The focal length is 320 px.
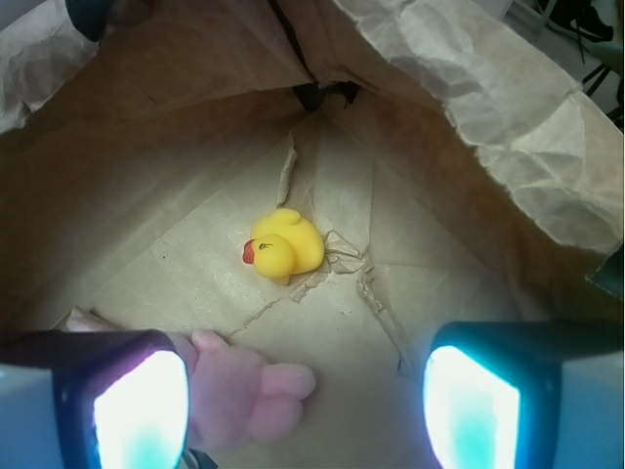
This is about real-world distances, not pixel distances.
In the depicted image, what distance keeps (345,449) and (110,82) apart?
6.59 inches

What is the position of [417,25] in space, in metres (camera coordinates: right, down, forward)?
(0.022, -0.039, 0.056)

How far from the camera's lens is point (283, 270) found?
0.135m

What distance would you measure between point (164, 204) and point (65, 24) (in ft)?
0.331

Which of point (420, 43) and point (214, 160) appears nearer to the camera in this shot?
point (420, 43)

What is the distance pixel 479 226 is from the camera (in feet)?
0.480

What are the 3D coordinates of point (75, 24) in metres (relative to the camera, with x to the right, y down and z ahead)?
(-0.049, -0.048, 0.065)

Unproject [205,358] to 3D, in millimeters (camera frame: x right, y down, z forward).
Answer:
(-36, 47, 126)

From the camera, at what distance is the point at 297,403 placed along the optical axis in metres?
0.122

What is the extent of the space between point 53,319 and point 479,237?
0.694 ft

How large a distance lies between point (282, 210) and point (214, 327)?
64 mm

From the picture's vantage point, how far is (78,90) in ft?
0.304

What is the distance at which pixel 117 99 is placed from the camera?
10.7 centimetres

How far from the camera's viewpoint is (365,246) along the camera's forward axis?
0.154 meters

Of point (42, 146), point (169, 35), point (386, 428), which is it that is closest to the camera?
point (169, 35)

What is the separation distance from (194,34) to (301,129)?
81 millimetres

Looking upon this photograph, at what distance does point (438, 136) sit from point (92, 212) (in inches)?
6.56

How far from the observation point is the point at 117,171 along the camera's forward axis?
149mm

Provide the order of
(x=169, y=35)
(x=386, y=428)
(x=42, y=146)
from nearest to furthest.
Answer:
(x=169, y=35)
(x=42, y=146)
(x=386, y=428)

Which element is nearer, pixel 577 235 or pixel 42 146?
pixel 577 235

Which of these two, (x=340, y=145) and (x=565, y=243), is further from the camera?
(x=340, y=145)

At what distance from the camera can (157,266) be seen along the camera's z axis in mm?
159

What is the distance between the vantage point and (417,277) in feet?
0.491
